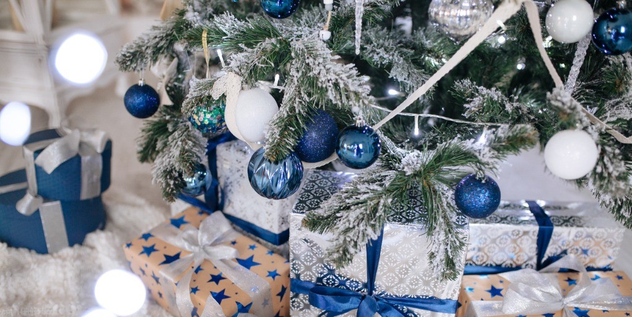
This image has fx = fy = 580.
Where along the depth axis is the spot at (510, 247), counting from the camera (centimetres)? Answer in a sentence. The distance between the lens and the spot at (510, 247) is 94 cm.
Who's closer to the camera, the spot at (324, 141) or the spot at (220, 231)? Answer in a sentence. Comparing the spot at (324, 141) and the spot at (220, 231), the smaller distance from the camera belongs to the spot at (324, 141).
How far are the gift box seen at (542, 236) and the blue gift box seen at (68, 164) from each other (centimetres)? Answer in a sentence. The segment joining the gift box seen at (542, 236) and the blue gift box seen at (68, 164) has a length of 84 cm.
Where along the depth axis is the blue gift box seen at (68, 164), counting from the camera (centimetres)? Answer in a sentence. The camera is separated from the blue gift box seen at (68, 164) by 106 cm.
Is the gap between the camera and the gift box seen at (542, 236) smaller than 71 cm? no
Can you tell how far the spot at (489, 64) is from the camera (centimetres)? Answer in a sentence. The spot at (489, 64) sits 94 cm from the camera.
